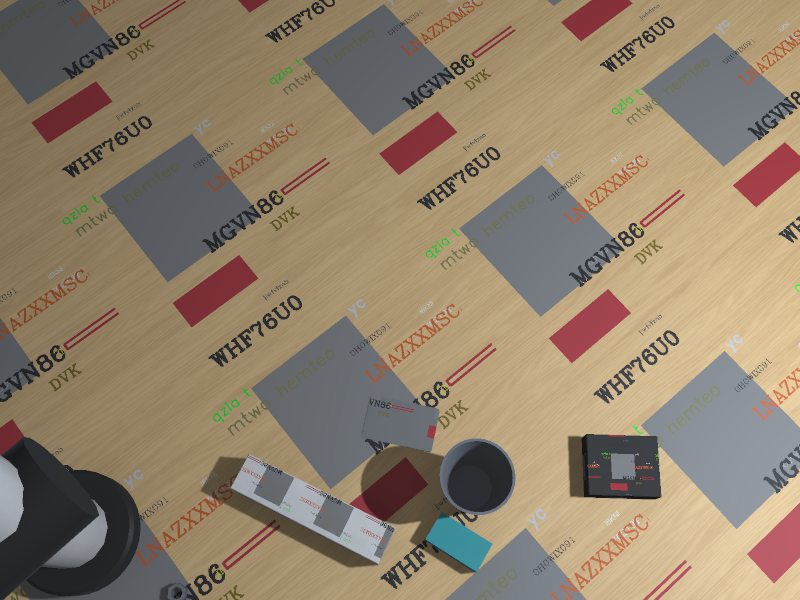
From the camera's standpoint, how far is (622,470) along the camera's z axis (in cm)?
99.8

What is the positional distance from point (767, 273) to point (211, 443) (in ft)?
2.423

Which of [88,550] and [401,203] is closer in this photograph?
[88,550]

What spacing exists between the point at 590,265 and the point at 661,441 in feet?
0.785

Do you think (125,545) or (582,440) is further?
(582,440)

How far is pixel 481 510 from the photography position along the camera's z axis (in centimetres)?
94.4

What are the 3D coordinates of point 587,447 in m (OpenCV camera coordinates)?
(0.220, 0.173, 1.007)

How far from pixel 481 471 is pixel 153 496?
389 mm

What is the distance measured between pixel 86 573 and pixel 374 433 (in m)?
0.357

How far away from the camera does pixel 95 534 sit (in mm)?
927

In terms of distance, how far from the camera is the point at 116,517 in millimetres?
967

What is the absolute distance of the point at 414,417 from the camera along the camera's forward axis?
1.043m

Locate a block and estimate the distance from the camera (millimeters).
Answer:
(458, 542), 975 millimeters

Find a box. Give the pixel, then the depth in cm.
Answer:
(621, 466), 100.0 cm

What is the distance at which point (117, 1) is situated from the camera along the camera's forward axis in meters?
1.241

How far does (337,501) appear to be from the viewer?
38.25 inches

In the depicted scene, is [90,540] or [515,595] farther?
[515,595]

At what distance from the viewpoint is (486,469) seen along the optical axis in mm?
1008

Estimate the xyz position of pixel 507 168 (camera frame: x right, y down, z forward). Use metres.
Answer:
(0.145, -0.178, 1.158)
